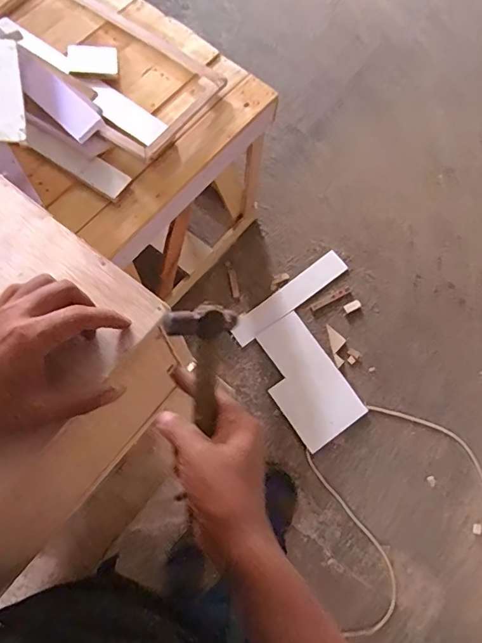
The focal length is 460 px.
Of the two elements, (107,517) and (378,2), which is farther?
(378,2)

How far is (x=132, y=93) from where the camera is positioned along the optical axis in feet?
3.537

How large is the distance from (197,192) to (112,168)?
0.679ft

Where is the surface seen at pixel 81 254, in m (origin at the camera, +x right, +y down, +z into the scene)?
(-0.151, -0.063, 0.431)

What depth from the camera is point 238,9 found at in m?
1.912

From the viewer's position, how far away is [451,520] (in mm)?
1342

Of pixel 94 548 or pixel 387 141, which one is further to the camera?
pixel 387 141

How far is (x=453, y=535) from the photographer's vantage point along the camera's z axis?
52.22 inches

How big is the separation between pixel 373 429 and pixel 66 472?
107.8 cm

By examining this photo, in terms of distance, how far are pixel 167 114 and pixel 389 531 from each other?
1.307 metres

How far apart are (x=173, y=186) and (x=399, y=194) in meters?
1.020

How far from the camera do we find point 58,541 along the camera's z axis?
651mm

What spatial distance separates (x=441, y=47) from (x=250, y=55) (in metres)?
0.764

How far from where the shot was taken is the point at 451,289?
1.583 metres

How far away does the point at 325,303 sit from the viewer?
60.40 inches

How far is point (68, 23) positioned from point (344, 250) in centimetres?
104.2

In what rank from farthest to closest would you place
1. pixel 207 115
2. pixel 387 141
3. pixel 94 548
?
pixel 387 141, pixel 207 115, pixel 94 548

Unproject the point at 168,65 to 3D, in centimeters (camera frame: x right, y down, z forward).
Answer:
(-17.8, -62.6, 111.4)

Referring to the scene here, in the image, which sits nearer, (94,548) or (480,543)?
(94,548)

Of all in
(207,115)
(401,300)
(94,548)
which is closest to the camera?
(94,548)

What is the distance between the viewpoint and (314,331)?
59.42 inches

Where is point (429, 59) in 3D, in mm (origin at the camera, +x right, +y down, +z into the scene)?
(760, -1057, 1841)

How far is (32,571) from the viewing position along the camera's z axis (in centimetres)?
63.2
